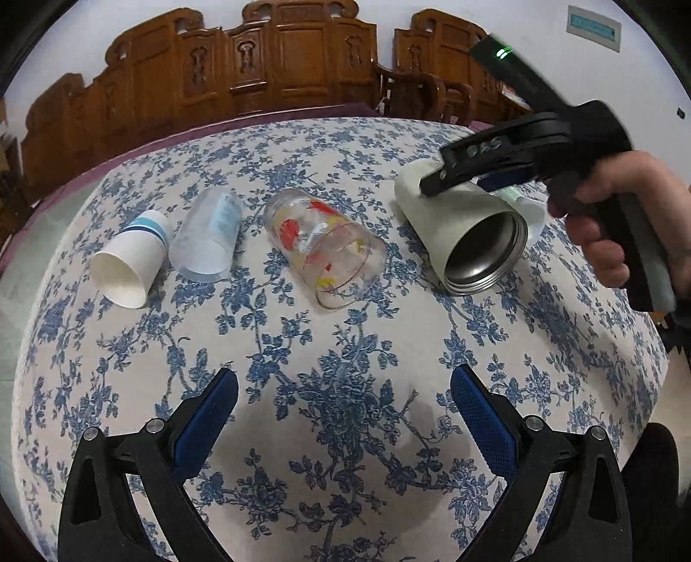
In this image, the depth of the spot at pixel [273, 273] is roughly 0.231 m.
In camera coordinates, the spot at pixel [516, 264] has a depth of 0.261 m.
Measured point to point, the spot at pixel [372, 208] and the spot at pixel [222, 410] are 0.266 m apart.
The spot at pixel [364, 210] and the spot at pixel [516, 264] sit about 0.190 m from each other.
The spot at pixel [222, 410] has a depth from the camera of 0.093 m.
